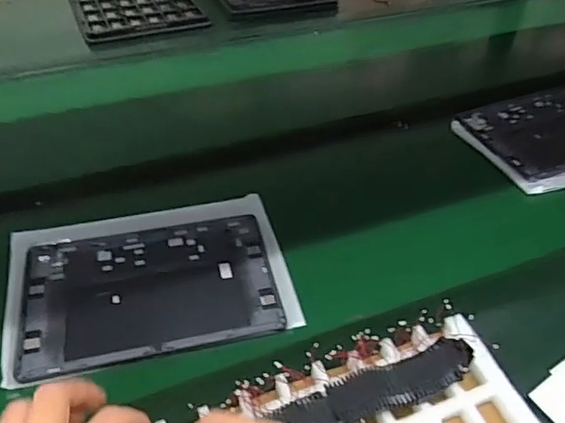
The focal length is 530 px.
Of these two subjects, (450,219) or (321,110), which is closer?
(450,219)

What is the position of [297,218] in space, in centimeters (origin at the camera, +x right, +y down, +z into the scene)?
(2.3, 1.1, 79.2)

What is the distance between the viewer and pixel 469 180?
2.417 ft

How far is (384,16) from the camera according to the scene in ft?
3.662

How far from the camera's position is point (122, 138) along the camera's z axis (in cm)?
82.4

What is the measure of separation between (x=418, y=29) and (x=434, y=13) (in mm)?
44

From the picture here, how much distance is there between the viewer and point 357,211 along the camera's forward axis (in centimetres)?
79.1

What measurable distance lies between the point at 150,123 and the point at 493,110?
1.736 feet

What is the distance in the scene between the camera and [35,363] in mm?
488

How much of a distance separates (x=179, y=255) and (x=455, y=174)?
16.08 inches

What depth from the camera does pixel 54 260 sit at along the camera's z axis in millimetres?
575

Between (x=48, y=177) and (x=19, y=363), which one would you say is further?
(x=48, y=177)

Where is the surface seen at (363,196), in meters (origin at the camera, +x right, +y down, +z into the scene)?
(0.122, -0.022, 0.789)

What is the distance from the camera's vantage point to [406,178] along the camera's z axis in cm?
77.6

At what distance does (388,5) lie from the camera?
43.73 inches

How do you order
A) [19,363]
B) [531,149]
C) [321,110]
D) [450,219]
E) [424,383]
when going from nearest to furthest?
[424,383], [19,363], [450,219], [531,149], [321,110]

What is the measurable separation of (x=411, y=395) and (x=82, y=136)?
605 millimetres

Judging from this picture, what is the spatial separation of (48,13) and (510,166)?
39.81 inches

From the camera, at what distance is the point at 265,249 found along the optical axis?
23.33 inches

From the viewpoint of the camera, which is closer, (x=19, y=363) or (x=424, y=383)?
(x=424, y=383)

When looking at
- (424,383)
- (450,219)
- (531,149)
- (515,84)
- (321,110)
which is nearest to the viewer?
(424,383)

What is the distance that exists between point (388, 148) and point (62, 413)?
0.601 meters

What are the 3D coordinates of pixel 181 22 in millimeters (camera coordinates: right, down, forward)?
(-186, -348, 1001)
